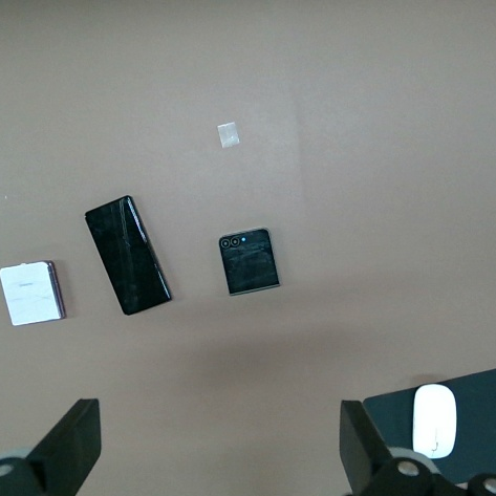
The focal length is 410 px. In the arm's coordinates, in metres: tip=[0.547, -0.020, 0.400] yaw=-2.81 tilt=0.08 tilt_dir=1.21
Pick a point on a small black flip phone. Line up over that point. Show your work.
Small black flip phone: at (249, 262)
Spot straight below the gripper: (254, 257)
Error right in the image ≈ -0.008 m
Error up in the image ≈ -0.008 m
Image right, in the arm's axes = (cos(yaw), sin(yaw)) = (cos(-2.81), sin(-2.81)) = (-0.946, -0.326)
Image up, in the arm's axes = (-sin(yaw), cos(yaw)) = (0.326, -0.946)
Move = error right · image right + error up · image up = -0.008 · (-0.946, -0.326) + (-0.008) · (0.326, -0.946) = (0.005, 0.010) m
New position = tip + move = (0.547, -0.020) + (0.005, 0.010) = (0.552, -0.010) m
Distance to move = √(0.005² + 0.010²) = 0.011 m
Lined up to begin with (within 0.02 m)? 0.011 < 0.02, so yes
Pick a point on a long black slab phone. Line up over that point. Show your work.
Long black slab phone: at (128, 255)
Spot straight below the gripper: (254, 257)
Error right in the image ≈ -0.177 m
Error up in the image ≈ 0.004 m
Image right, in the arm's axes = (cos(yaw), sin(yaw)) = (cos(-2.81), sin(-2.81)) = (-0.946, -0.326)
Image up, in the arm's axes = (-sin(yaw), cos(yaw)) = (0.326, -0.946)
Move = error right · image right + error up · image up = -0.177 · (-0.946, -0.326) + 0.004 · (0.326, -0.946) = (0.169, 0.054) m
New position = tip + move = (0.547, -0.020) + (0.169, 0.054) = (0.716, 0.034) m
Distance to move = √(0.169² + 0.054²) = 0.177 m
Lined up to begin with (within 0.02 m)? 0.177 ≥ 0.02, so no
